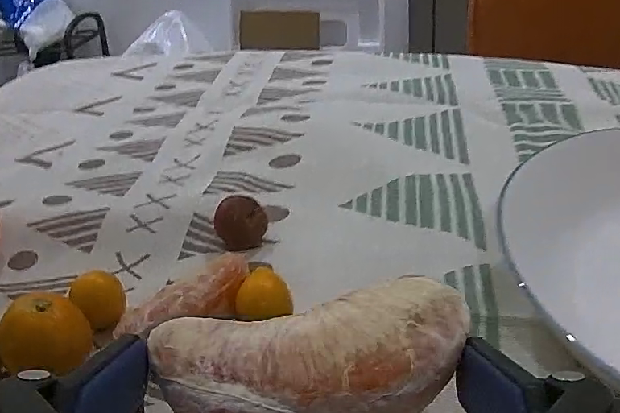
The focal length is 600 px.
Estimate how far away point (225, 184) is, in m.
0.33
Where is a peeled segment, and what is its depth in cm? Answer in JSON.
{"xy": [333, 375], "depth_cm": 12.4}
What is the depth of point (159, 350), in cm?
13.2
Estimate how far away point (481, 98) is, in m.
0.42
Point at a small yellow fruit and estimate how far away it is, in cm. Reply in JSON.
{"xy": [262, 295], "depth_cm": 23.3}
